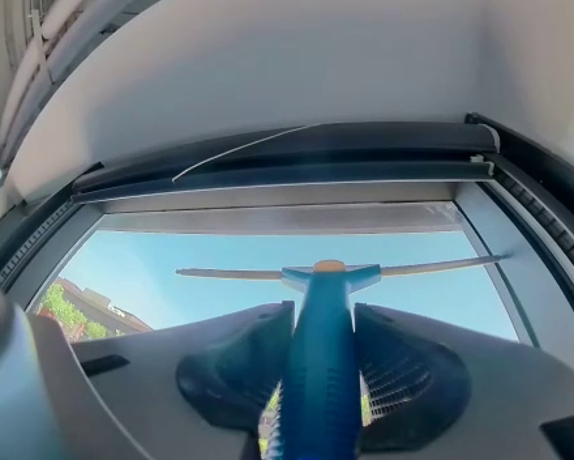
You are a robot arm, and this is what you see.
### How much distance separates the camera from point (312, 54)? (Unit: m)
~0.22 meters

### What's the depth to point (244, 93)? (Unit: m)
~0.28 meters

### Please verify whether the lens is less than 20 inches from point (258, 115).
yes

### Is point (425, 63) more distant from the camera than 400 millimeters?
no

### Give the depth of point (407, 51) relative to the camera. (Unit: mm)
~177 millimeters

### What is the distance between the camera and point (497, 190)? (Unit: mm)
~137 millimeters

